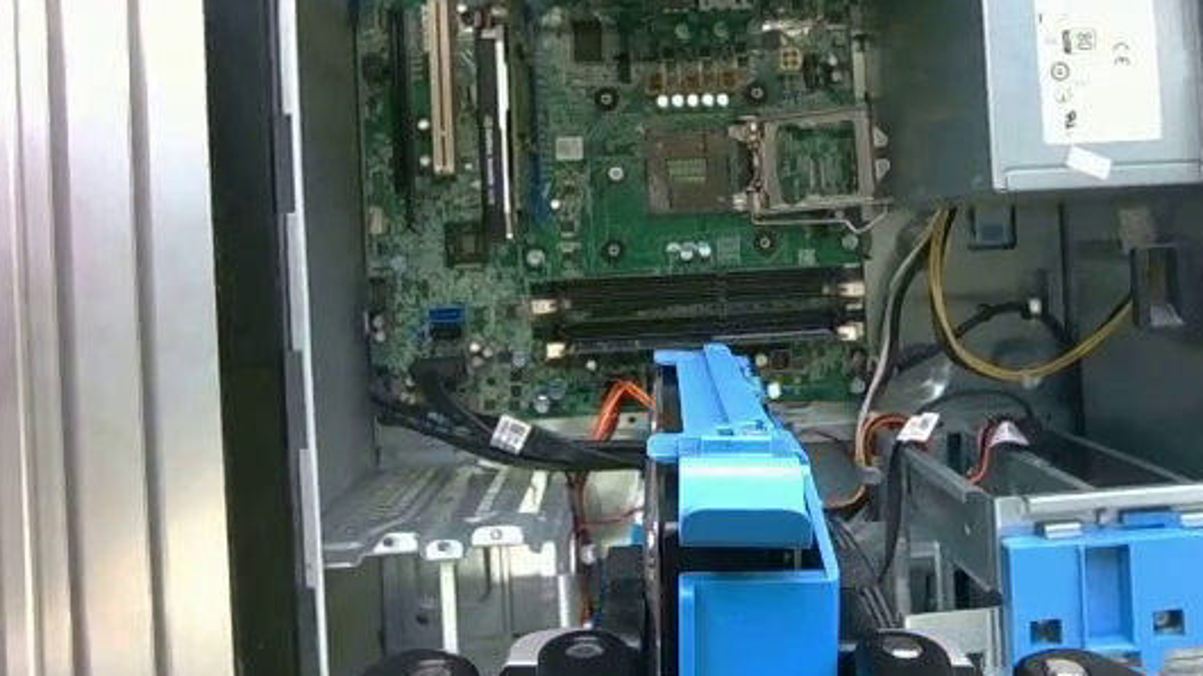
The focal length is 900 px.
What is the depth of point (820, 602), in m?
0.12
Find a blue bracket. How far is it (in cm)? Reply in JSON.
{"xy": [756, 627], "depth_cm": 11.4}
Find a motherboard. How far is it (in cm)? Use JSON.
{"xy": [620, 157], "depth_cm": 44.6}
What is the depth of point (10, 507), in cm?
44.2
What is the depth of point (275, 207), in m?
0.29
